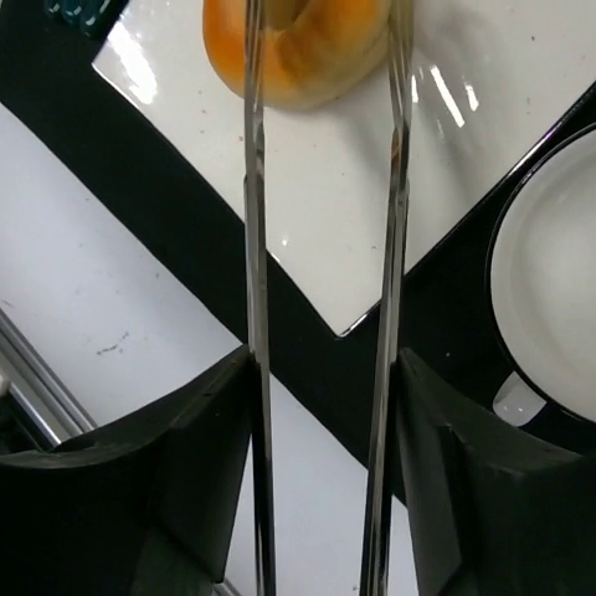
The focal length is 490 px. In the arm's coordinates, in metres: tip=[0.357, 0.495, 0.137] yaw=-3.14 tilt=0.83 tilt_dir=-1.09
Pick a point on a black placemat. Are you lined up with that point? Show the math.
Black placemat: at (39, 73)
Where the gripper would land, going straight down: (420, 309)
Gap right in the picture ~ -0.262 m
Gap up in the picture ~ 0.136 m
Picture right, in the arm's axes = (cos(yaw), sin(yaw)) = (cos(-3.14), sin(-3.14)) = (-1.000, -0.002)
Picture up, in the arm's axes = (-sin(yaw), cos(yaw)) = (0.002, -1.000)
Move = gap right * picture right + gap up * picture up = -0.262 * (-1.000, -0.002) + 0.136 * (0.002, -1.000) = (0.262, -0.135) m
Target = tip + move = (0.357, 0.495) + (0.262, -0.135) = (0.619, 0.360) m
Distance to move = sqrt(0.262**2 + (-0.135)**2) = 0.295 m
Lined up (within 0.02 m)? 0.295 >= 0.02, so no
